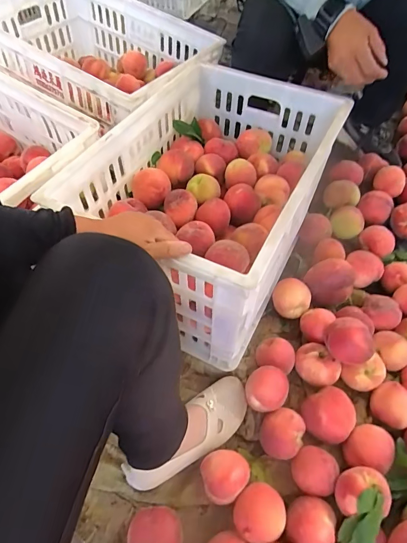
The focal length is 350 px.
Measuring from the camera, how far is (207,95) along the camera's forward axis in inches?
30.71

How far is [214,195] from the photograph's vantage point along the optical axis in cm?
67.7

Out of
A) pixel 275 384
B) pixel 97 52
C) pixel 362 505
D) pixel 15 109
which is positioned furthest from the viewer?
pixel 97 52

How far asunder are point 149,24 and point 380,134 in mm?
701

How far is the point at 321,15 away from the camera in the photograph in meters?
0.610

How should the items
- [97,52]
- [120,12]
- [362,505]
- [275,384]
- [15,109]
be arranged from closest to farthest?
[362,505], [275,384], [15,109], [120,12], [97,52]

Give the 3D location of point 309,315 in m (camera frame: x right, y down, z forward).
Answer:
(0.208, 0.086, 0.678)

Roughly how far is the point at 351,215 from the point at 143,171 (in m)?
0.477

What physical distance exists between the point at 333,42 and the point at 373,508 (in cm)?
75.2

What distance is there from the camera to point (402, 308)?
0.701 m

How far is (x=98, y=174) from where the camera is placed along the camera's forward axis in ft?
1.928

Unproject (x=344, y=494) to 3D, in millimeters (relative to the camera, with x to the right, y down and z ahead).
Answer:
(202, 319, 495)

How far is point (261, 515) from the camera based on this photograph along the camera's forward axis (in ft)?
1.656

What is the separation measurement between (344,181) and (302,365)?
504 millimetres

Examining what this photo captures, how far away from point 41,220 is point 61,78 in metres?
0.524

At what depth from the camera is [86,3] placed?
0.944 metres

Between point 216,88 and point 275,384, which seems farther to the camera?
point 216,88

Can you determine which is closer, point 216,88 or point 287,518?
point 287,518

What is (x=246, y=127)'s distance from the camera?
81.0 cm

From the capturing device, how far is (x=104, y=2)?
0.920 m

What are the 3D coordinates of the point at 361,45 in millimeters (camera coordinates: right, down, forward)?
(276, -394, 602)

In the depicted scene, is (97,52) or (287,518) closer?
(287,518)

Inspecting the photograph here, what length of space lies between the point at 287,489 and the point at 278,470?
0.102 feet
